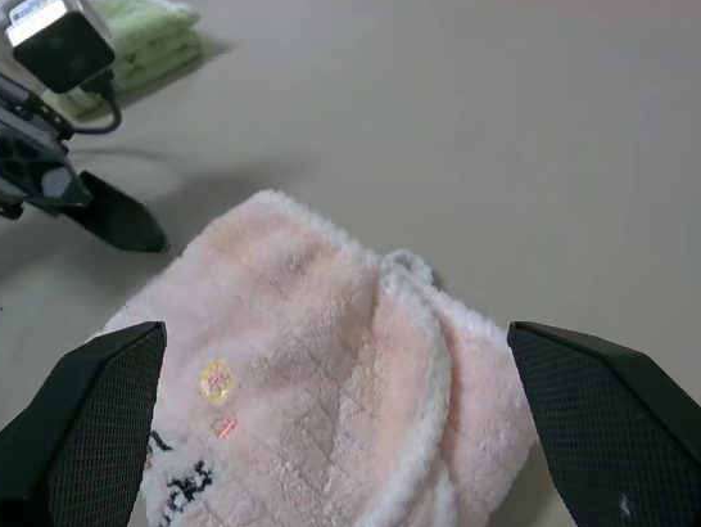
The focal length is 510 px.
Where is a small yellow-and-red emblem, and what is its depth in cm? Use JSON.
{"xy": [216, 379], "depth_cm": 19.2}
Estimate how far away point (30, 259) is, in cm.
30.1
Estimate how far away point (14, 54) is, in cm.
24.0
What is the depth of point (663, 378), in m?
0.070
